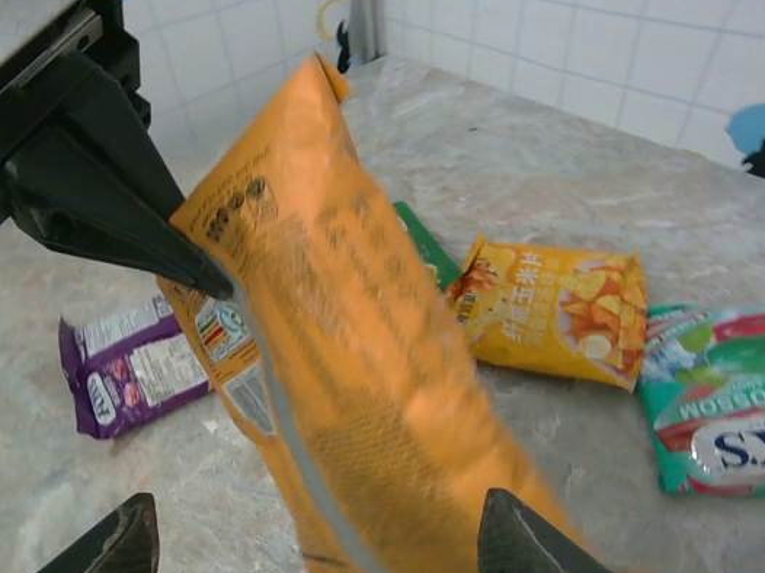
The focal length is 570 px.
- What forward advance puts the fingertips level with the green packet near (704, 367)?
[A] 12.2 cm [B] 23.9 cm
- B
- left/right distance from the fingertips to the green packet near (704, 367)
[A] left by 24.6 cm [B] right by 24.6 cm
- B
- The orange packet near (556, 311) is on the left or the right of the end effector?
[A] left [B] right
- B
